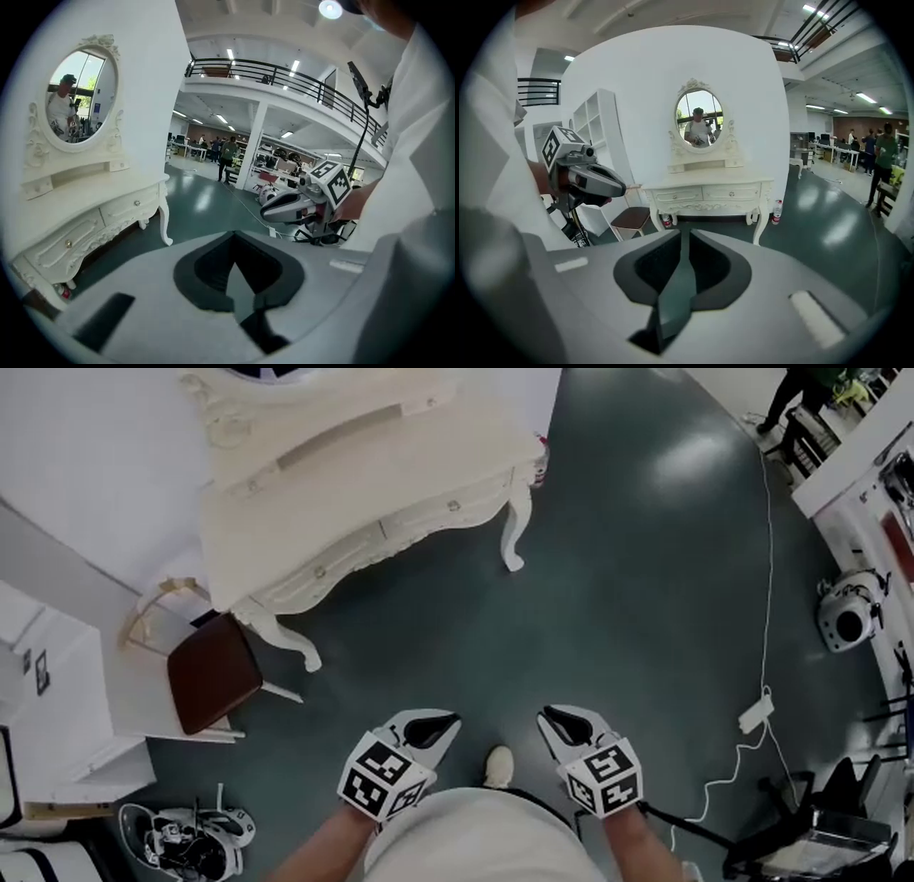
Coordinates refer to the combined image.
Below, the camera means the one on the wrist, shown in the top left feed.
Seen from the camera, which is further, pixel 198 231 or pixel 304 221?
pixel 198 231

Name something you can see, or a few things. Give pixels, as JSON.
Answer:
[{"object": "table", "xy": [85, 228]}]

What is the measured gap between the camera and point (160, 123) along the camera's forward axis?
3.117 ft

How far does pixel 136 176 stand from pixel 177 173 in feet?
9.09

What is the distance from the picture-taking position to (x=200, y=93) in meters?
2.65

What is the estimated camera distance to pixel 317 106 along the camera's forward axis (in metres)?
2.07

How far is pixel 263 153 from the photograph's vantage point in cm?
292.4

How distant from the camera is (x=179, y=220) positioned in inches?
55.36

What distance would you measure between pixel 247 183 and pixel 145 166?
278.3cm

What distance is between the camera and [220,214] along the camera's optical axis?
1.84m

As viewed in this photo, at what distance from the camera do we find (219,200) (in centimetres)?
228.2

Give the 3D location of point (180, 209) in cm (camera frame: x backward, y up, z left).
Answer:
(-165.3, -45.7, 81.0)

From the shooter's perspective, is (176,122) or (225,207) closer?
(225,207)

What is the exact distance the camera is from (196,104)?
3776mm

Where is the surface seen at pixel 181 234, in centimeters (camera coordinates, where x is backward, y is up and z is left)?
(-119.4, -65.6, 60.2)

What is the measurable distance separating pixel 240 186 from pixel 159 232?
8.213ft

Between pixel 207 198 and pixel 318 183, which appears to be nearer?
pixel 318 183

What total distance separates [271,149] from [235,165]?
1.33 m
